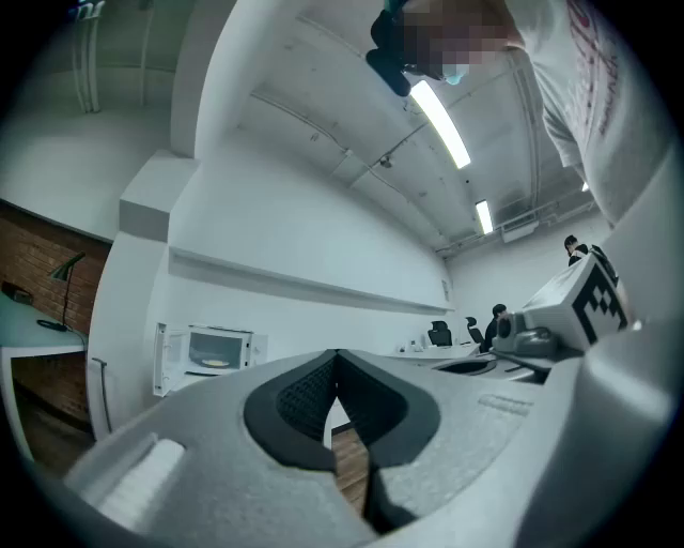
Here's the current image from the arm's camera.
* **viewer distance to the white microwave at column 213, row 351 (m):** 0.8
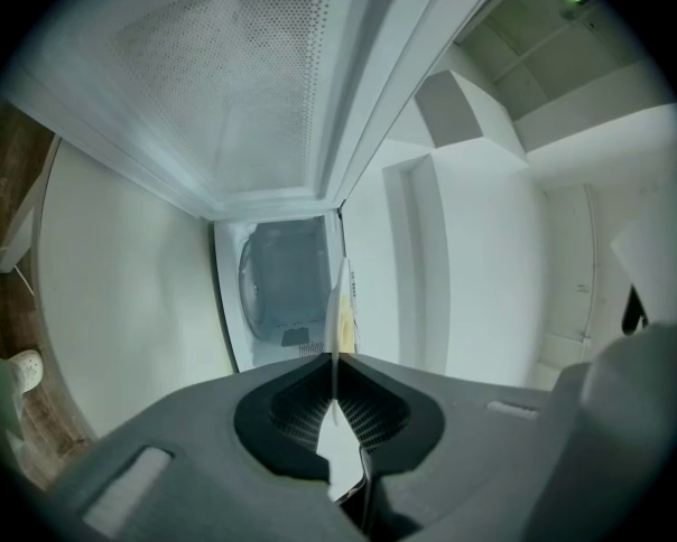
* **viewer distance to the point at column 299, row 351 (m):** 0.3
